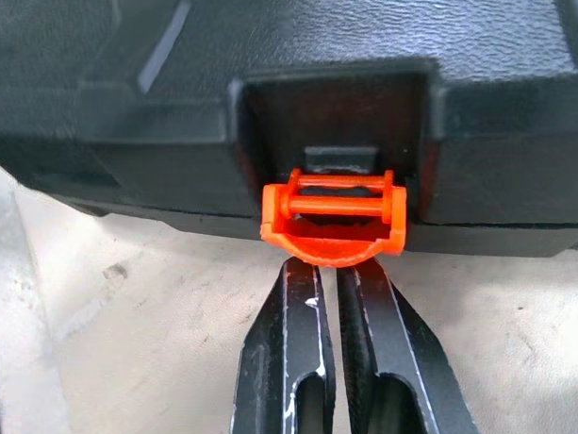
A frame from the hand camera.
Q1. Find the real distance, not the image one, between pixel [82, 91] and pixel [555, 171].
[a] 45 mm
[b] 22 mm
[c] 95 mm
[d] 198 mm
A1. c

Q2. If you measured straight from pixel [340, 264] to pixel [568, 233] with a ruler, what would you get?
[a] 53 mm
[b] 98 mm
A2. a

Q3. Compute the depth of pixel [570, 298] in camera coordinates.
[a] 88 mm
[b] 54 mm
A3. a

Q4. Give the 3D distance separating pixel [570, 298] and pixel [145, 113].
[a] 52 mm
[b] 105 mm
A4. b

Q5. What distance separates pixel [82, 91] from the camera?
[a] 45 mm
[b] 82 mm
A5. b

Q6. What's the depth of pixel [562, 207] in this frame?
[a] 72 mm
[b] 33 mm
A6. a

